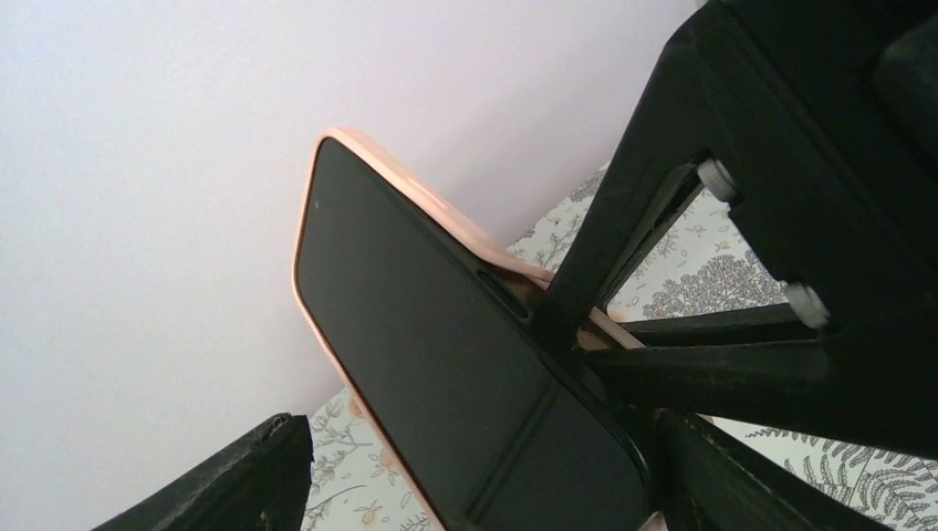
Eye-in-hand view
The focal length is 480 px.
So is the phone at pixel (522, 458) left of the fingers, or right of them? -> right
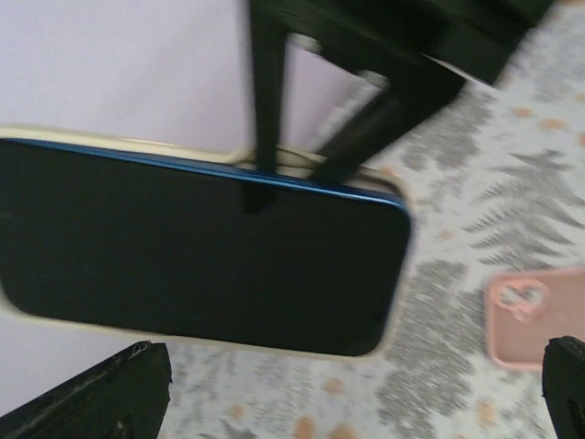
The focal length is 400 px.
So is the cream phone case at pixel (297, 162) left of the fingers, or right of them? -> left
